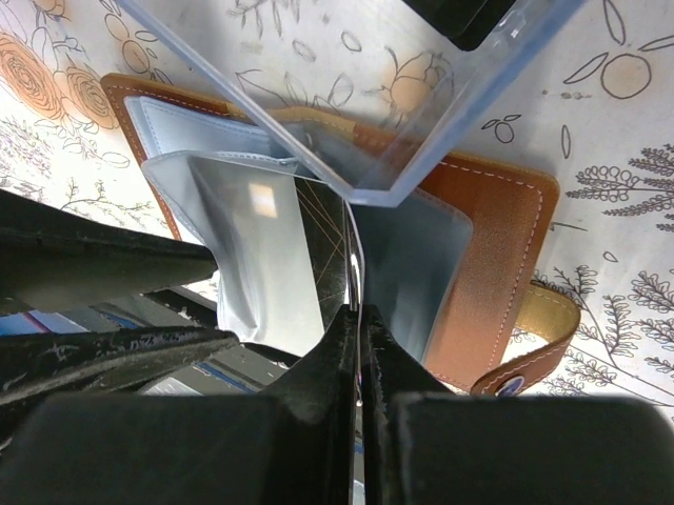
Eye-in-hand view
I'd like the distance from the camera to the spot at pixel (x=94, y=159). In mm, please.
Approximately 225 millimeters.
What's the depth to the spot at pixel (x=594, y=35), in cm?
About 8.9 centimeters from the camera.
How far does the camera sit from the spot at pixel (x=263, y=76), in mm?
I'd estimate 139 millimeters.
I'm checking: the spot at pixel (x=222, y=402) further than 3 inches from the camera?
No
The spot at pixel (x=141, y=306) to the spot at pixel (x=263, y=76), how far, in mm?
It comes to 242 millimeters.
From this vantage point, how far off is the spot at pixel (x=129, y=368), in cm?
Approximately 13.4 centimeters.
